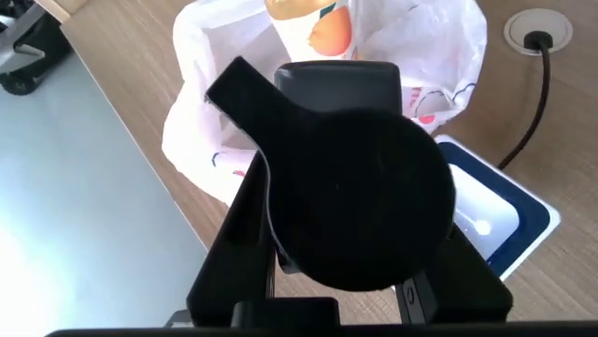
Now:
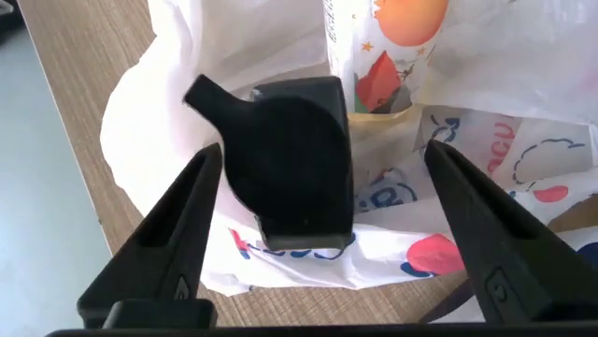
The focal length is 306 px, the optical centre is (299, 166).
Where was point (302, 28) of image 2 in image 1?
[280, 52]
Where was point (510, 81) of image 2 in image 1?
[413, 63]
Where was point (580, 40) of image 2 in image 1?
[446, 31]
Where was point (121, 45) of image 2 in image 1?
[163, 86]
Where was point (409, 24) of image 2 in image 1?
[330, 46]
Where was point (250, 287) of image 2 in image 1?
hidden
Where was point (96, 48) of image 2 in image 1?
[147, 91]
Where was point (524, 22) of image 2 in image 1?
[419, 23]
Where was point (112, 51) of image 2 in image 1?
[158, 91]
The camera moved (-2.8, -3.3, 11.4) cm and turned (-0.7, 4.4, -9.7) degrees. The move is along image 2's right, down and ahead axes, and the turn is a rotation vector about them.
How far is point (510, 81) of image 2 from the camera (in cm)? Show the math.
Match in image 1: (413, 63)
Lens distortion: small
Without the rotation = (413, 63) rotated by (0.7, -4.4, 9.7) degrees = (403, 80)
Disparity in x = 403 - 510 = -107 px
Pixels from centre = 403 - 299 = 104 px
Depth = (focal length * move right - pixels from centre * move ahead) / disparity = (306 * (-2.8) - 104 * 11.4) / (-107) = (-856.8 - 1185.6) / (-107) = -2042.4 / (-107) = 19.1 cm
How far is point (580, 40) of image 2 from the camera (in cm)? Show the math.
Match in image 1: (446, 31)
Lens distortion: small
Without the rotation = (446, 31) rotated by (0.7, -4.4, 9.7) degrees = (439, 55)
Disparity in x = 439 - 580 = -141 px
Pixels from centre = 439 - 299 = 140 px
Depth = (focal length * move right - pixels from centre * move ahead) / disparity = (306 * (-2.8) - 140 * 11.4) / (-141) = (-856.8 - 1596) / (-141) = -2452.8 / (-141) = 17.4 cm
